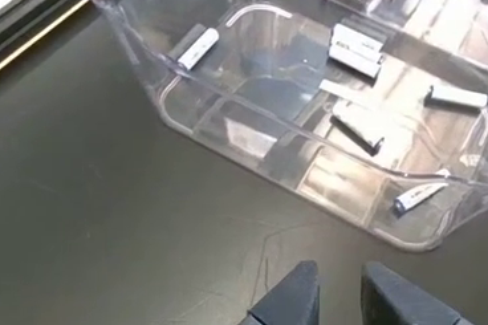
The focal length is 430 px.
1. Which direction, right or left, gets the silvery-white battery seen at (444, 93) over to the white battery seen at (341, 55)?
Left.
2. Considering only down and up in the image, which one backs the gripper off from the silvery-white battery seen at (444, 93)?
Down.
